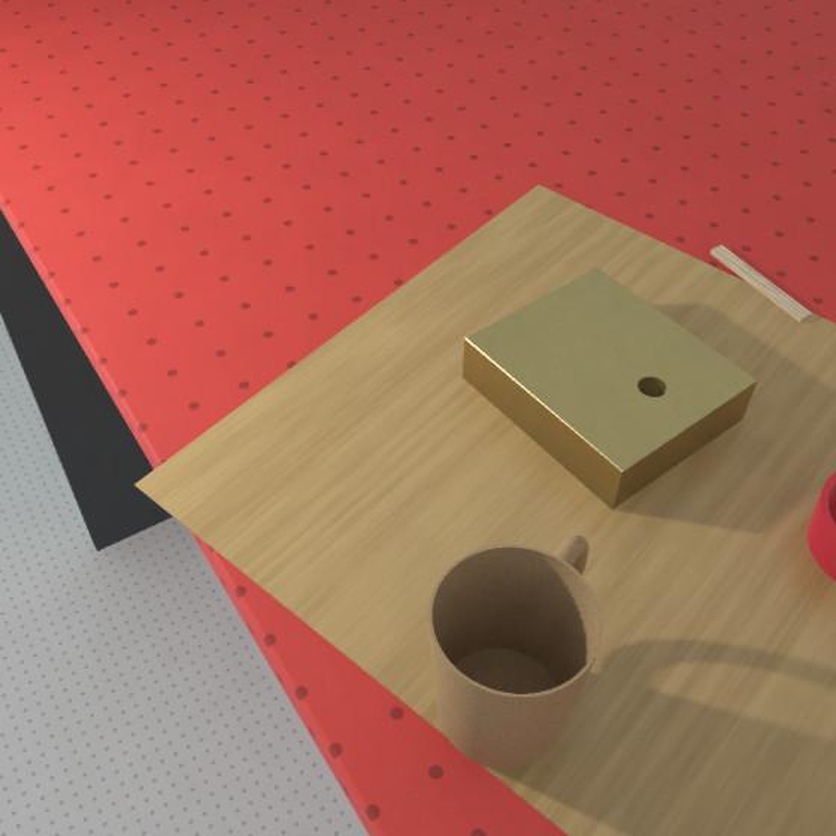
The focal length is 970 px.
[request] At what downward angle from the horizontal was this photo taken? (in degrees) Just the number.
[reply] 48
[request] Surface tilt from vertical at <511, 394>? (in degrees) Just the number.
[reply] 0
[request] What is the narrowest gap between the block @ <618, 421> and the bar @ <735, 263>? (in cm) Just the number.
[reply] 10
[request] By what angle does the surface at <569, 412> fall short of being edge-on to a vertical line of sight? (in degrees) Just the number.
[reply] 89
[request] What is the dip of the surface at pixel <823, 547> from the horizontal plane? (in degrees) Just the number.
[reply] 85
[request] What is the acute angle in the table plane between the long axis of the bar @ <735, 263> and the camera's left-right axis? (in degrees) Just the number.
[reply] 58
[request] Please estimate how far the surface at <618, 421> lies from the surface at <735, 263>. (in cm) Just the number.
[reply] 22
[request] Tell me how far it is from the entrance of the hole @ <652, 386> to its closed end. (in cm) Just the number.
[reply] 1
